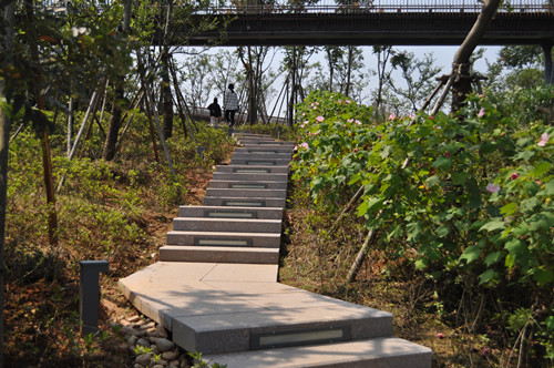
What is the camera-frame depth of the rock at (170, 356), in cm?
371.7
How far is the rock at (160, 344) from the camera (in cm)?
380.0
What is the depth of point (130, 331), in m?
3.95
